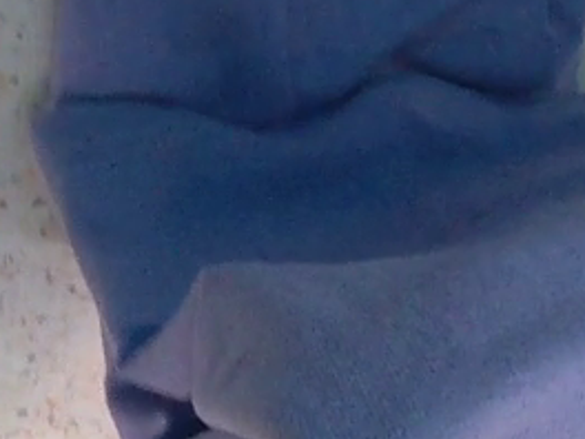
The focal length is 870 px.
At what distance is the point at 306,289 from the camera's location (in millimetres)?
105

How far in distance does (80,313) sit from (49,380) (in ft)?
0.067

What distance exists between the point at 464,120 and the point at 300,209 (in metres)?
0.068

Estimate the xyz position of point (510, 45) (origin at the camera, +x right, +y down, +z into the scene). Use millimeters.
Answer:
(76, -61, 297)

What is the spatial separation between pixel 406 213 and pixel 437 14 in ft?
0.283

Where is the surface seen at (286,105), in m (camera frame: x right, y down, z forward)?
(-0.001, -0.033, 0.252)

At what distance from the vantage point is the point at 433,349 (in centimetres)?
9.4

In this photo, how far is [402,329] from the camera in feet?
0.315

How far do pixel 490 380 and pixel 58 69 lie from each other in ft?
0.544

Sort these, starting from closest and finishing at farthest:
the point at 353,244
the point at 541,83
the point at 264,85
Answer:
the point at 353,244
the point at 264,85
the point at 541,83

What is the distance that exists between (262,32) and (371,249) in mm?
73

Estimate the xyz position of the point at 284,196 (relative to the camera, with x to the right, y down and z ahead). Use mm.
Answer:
(-2, -6, 241)

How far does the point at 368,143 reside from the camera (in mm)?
256

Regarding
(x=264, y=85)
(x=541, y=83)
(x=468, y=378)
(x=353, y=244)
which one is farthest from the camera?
(x=541, y=83)

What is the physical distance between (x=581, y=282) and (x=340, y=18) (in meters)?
0.167

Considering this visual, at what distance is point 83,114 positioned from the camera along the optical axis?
22.6 cm

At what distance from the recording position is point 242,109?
24.7 cm

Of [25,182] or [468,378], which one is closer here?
[468,378]

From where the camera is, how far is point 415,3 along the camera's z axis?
273 millimetres

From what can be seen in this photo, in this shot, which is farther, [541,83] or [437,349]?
[541,83]

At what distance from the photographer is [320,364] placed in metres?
0.092

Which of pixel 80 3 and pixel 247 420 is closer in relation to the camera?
pixel 247 420

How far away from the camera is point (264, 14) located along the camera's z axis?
244 millimetres
